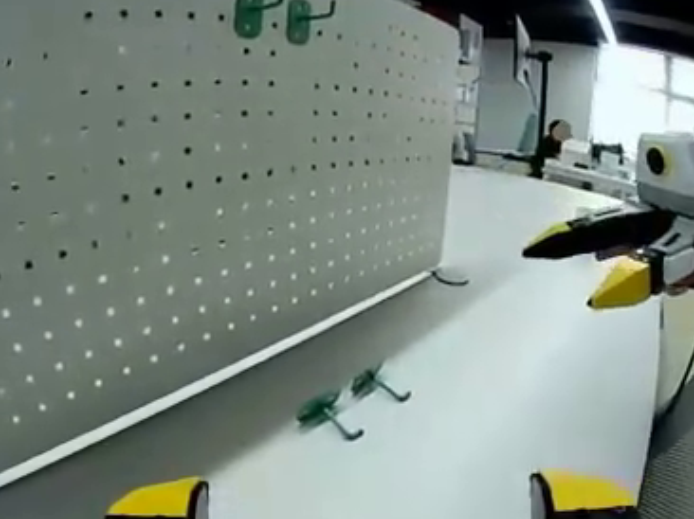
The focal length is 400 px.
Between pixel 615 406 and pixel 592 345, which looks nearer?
pixel 615 406

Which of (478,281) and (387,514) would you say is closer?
(387,514)

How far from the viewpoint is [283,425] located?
0.976 ft

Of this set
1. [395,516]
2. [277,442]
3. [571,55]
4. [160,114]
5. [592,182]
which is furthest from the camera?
[571,55]

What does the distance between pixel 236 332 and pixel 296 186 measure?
0.143 meters

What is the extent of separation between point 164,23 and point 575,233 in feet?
1.178

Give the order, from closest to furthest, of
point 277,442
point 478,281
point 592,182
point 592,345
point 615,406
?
point 277,442, point 615,406, point 592,345, point 478,281, point 592,182

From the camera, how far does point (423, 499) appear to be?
23.0 centimetres

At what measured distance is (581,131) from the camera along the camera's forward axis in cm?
461.8

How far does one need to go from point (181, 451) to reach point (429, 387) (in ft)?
0.731

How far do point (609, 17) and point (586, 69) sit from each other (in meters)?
1.148

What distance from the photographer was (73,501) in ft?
0.642

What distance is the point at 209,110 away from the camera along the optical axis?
27.5 cm

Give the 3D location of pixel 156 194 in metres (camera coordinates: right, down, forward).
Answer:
(-0.137, -0.049, 0.263)

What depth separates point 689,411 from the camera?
0.834 ft

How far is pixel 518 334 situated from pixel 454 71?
367 mm

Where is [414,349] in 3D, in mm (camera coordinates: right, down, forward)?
(70, 94, 407)

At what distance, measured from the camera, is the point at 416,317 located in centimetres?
47.7

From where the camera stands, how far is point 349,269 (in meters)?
0.453

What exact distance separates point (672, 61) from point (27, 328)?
21.291 ft

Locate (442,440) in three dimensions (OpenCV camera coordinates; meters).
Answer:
(0.074, 0.140, 0.283)

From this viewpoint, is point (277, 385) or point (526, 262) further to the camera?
point (526, 262)

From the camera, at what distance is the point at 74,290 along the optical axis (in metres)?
0.229
